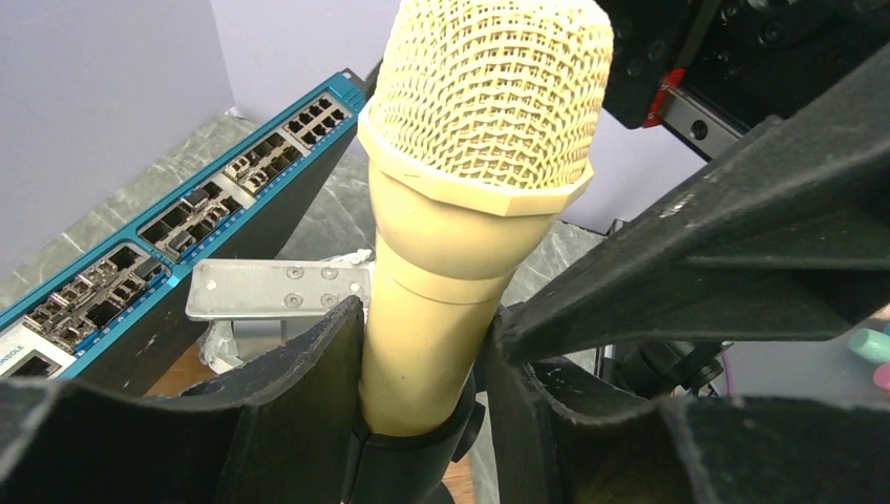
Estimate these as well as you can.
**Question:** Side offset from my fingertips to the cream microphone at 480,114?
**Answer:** Right by 1.2 cm.

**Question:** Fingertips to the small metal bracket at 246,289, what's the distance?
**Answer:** 14.8 cm.

